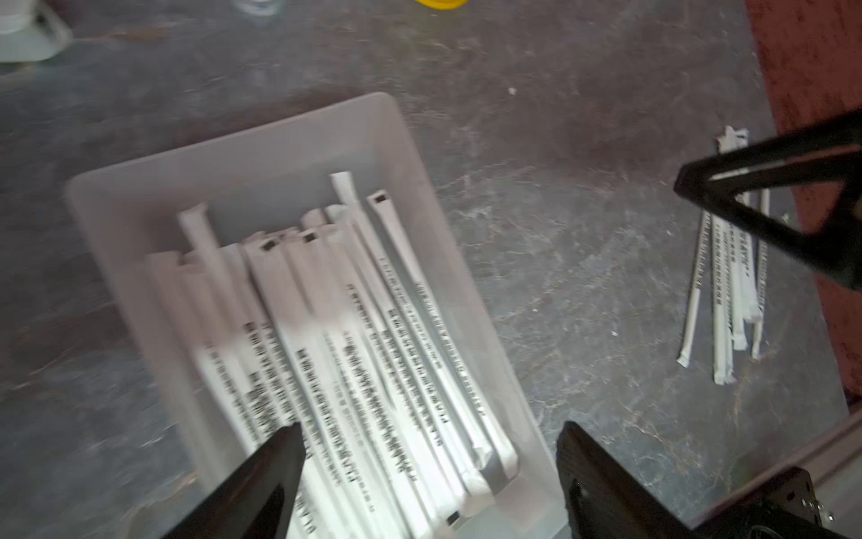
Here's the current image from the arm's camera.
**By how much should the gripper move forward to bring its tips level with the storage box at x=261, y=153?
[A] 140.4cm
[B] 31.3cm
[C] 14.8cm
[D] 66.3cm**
[C] 14.8cm

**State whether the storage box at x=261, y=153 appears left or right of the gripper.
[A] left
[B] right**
[A] left

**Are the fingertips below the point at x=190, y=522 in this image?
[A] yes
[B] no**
[B] no

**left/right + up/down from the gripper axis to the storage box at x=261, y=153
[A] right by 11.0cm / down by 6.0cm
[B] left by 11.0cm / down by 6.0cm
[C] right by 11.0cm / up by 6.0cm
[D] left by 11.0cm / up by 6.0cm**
[D] left by 11.0cm / up by 6.0cm

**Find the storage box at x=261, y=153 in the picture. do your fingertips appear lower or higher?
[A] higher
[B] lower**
[B] lower

